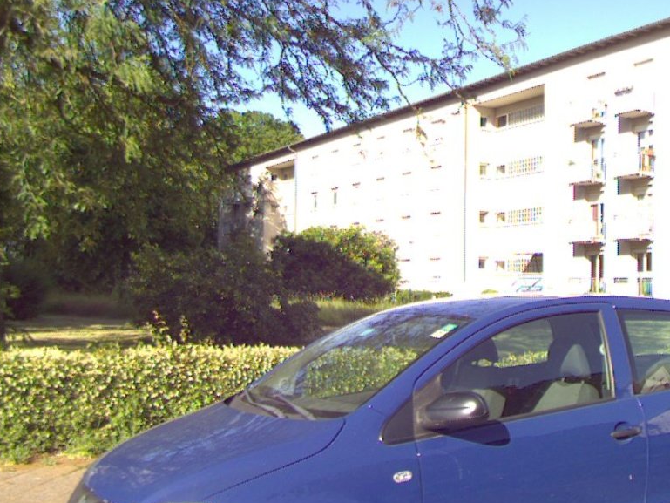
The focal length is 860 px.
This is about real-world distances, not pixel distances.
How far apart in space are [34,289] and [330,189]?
40212 mm

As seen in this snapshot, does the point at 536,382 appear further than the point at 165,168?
No

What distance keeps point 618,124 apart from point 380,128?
871 inches

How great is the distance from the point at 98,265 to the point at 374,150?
2279 cm

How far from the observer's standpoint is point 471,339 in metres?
3.73

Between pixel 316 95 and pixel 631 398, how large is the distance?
9.26 meters

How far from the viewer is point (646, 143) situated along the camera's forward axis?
37.6m

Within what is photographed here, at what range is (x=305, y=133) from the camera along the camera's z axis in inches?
2735

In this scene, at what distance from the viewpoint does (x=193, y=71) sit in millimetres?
12928

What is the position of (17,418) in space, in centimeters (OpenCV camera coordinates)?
(-261, 133, 723)

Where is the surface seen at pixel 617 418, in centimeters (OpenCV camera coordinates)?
(132, 74, 391)

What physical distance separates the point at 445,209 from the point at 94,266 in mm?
21514

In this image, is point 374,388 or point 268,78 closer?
point 374,388

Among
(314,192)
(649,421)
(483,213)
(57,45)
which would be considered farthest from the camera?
(314,192)

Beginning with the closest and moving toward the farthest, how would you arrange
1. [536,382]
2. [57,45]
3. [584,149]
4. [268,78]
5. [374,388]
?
[374,388]
[536,382]
[57,45]
[268,78]
[584,149]

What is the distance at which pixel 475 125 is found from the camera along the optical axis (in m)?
50.7

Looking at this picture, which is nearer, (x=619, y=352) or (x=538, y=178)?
(x=619, y=352)

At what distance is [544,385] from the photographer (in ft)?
14.1

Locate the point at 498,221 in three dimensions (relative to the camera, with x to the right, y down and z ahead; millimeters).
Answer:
(9715, -1686, 50156)

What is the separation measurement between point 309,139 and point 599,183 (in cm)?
3228

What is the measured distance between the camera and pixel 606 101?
3885 cm

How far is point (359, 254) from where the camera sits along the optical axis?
42.4m

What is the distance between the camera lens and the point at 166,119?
14.3 m
